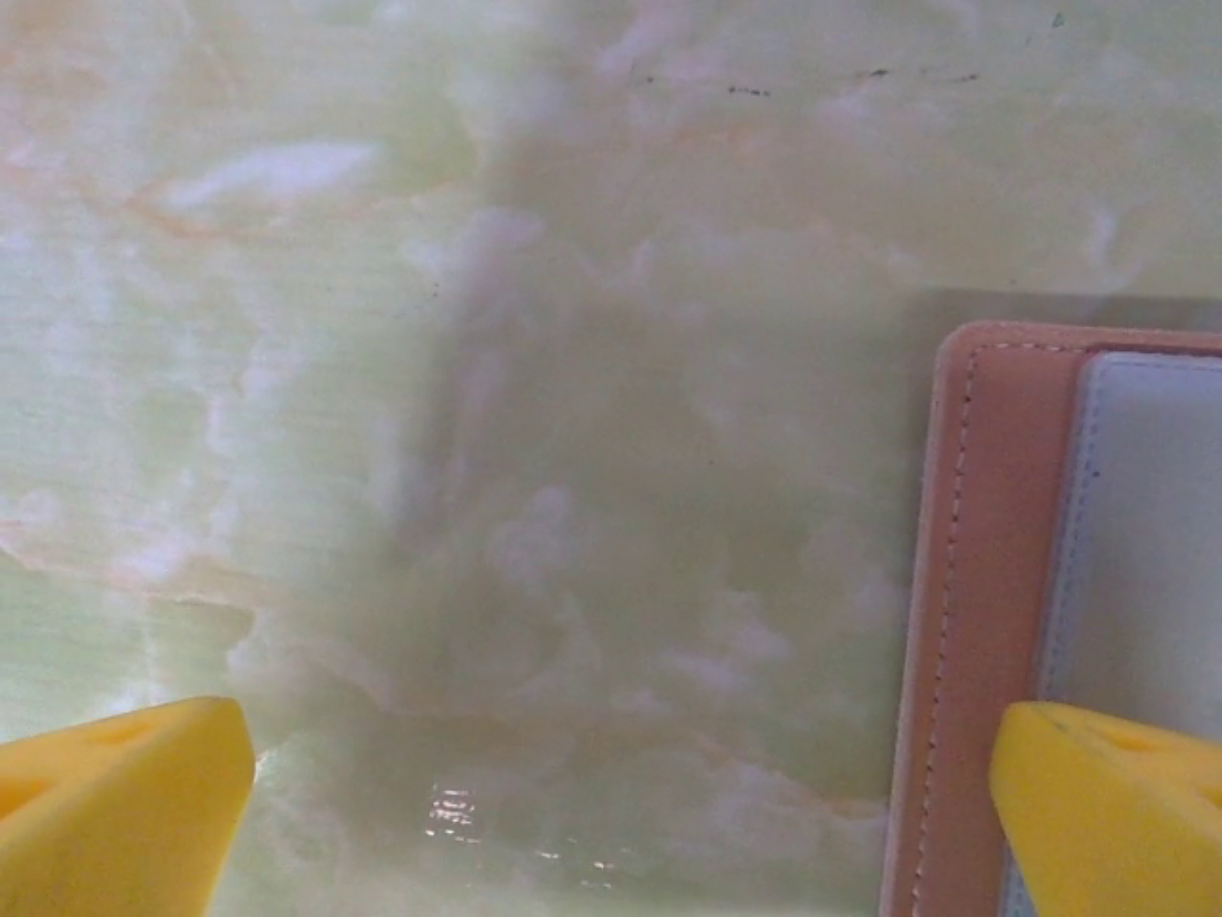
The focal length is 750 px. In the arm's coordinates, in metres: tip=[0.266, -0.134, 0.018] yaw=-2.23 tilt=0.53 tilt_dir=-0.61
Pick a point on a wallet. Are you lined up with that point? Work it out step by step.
Wallet: at (1066, 583)
Where the gripper would land: (621, 678)
Offset right in the image ≈ 0.055 m
Offset up in the image ≈ 0.015 m
Image right, in the arm's axes = (cos(yaw), sin(yaw)) = (cos(-2.23), sin(-2.23)) = (-0.612, -0.790)
Image up, in the arm's axes = (-sin(yaw), cos(yaw)) = (0.790, -0.612)
Move = offset right · image right + offset up · image up = 0.055 · (-0.612, -0.790) + 0.015 · (0.790, -0.612) = (-0.022, -0.053) m
Goal = tip + move = (0.266, -0.134) + (-0.022, -0.053) = (0.244, -0.187) m
Length of the move = √((-0.022)² + (-0.053)²) = 0.057 m
Lined up (within 0.02 m)? 0.057 ≥ 0.02, so no
